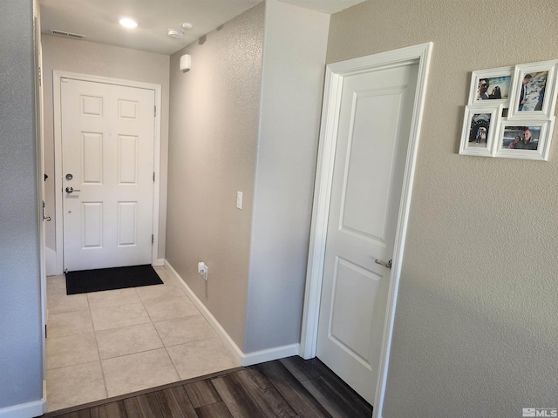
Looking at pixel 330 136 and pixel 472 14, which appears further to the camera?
pixel 330 136

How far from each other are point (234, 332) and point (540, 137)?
2155mm

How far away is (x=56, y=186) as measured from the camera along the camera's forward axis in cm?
379

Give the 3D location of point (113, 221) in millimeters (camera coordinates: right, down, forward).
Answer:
(-1767, 135, 4109)

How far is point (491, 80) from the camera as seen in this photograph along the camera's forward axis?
1.52 meters

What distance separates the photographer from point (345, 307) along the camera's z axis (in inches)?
97.5

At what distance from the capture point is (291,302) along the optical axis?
2.70 meters

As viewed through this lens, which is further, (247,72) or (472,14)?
(247,72)

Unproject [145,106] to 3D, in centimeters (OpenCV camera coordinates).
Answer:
(-141, -108, 405)

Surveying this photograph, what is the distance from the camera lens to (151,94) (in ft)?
13.3

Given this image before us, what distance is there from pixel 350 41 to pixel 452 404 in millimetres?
1969

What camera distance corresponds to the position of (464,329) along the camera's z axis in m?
1.63

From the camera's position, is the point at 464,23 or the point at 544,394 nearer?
the point at 544,394

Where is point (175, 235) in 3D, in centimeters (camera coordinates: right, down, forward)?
(-108, 28, 403)

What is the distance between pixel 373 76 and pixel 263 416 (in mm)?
2027

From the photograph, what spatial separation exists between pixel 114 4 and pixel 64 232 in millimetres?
2345

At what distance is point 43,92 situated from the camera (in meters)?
3.57

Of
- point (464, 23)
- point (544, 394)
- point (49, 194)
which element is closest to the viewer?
point (544, 394)

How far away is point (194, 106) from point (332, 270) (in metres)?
1.90

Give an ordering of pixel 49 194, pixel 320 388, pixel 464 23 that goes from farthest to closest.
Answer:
pixel 49 194 > pixel 320 388 > pixel 464 23

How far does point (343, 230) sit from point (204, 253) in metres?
1.33

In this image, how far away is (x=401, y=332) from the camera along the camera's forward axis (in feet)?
6.33

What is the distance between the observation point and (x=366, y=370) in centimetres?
231
